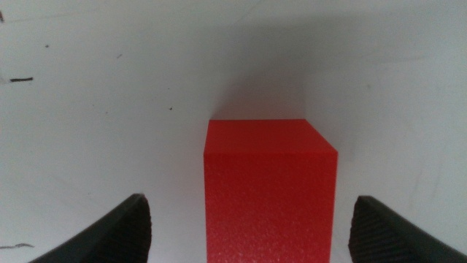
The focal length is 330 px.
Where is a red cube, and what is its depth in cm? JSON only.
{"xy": [271, 158], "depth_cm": 12.5}
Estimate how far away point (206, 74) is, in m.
0.157
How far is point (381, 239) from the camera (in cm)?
9.7
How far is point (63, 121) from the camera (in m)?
0.161
